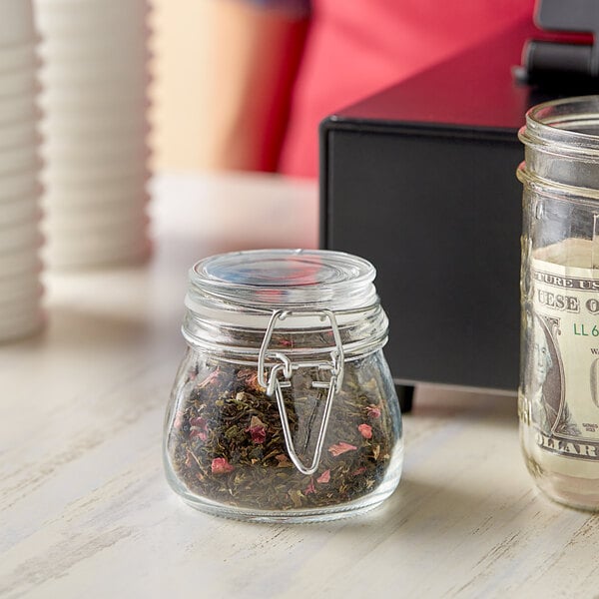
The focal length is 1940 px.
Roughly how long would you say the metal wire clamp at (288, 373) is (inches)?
It's about 2.1in long.
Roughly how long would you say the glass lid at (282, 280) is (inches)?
It's about 2.5in long.
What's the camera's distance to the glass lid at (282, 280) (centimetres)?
Somewhere near 66.2cm.
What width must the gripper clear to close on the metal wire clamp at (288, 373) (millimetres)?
Just about 28mm.
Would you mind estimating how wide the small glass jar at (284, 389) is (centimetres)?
I'd say 7.3cm.
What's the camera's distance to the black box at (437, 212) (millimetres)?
I'd estimate 730mm.
